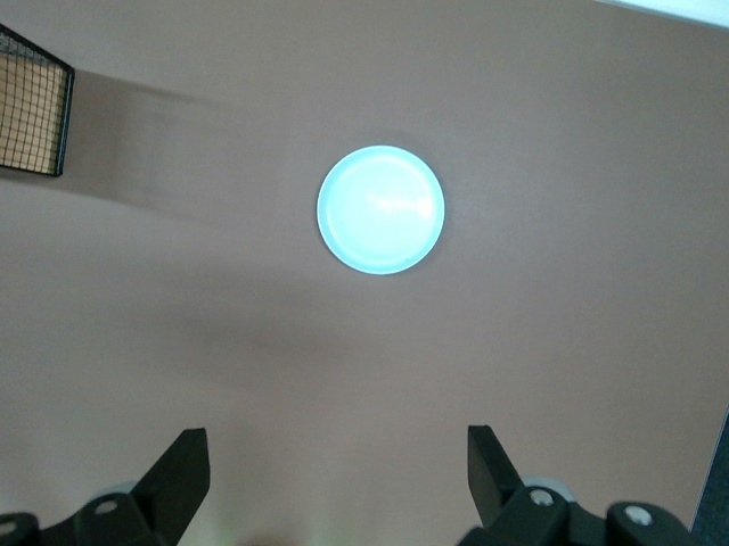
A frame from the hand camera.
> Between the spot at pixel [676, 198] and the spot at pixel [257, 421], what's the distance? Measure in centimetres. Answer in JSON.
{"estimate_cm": 72.5}
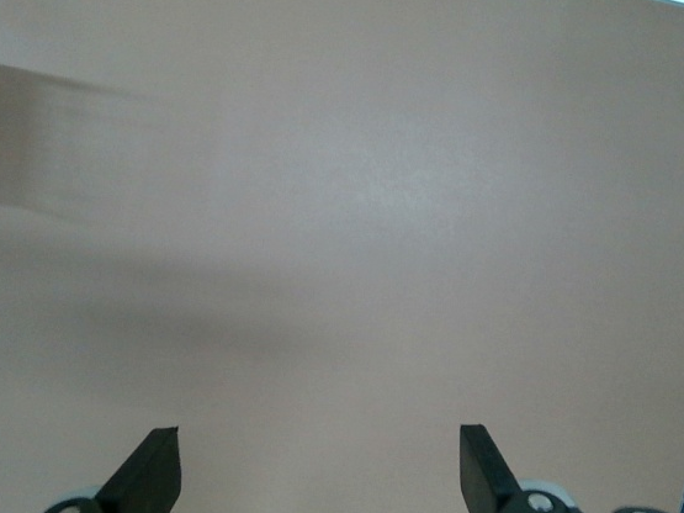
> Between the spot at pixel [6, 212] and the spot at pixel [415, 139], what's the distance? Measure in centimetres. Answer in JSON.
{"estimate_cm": 54.7}
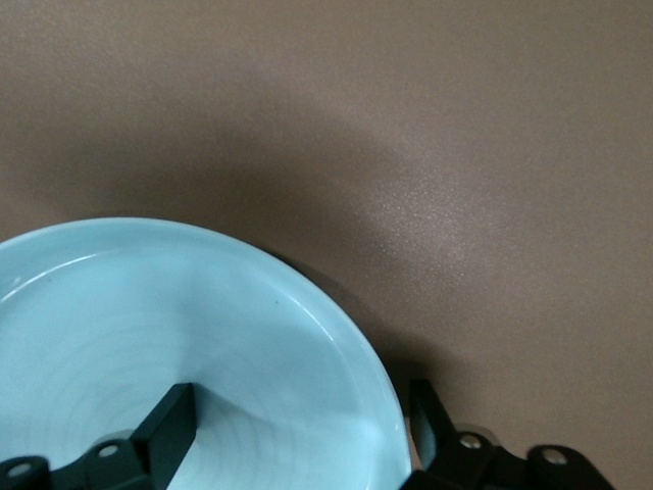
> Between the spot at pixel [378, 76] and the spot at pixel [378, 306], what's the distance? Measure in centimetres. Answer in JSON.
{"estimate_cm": 8.3}
